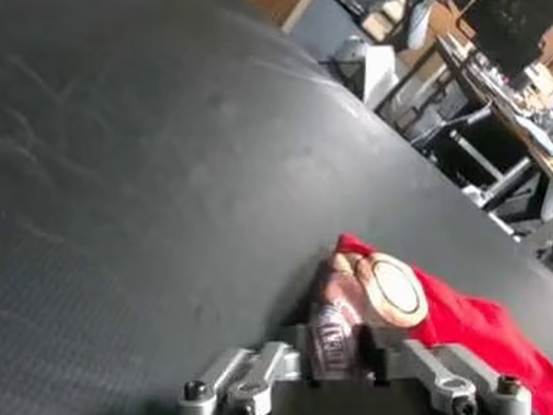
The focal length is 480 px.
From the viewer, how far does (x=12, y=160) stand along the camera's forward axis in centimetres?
19.8

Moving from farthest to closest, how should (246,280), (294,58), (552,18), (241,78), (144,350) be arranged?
(552,18), (294,58), (241,78), (246,280), (144,350)

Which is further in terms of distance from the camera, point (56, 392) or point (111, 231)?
point (111, 231)

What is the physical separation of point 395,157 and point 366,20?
562.2 centimetres

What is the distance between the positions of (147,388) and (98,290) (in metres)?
0.041

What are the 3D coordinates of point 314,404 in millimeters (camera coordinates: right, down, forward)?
(13, 68, 161)

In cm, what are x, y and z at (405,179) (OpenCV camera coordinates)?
(13.9, -3.0, 50.0)

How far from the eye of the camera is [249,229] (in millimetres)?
268

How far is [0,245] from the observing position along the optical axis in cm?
17.0

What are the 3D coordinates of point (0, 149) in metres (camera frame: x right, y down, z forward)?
(-0.109, -0.023, 0.198)

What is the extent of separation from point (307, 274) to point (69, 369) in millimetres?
146

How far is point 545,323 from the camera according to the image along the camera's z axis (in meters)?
0.491

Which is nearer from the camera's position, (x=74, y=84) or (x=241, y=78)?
(x=74, y=84)

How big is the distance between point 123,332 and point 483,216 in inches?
21.45

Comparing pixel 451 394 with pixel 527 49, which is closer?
pixel 451 394

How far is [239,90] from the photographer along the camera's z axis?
0.383m

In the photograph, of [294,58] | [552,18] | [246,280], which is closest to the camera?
[246,280]

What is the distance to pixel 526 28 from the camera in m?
1.939

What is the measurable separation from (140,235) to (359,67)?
3457mm

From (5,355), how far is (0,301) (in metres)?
0.018

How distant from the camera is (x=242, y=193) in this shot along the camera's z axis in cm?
28.8

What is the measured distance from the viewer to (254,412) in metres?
0.153

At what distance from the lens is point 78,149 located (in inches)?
8.91
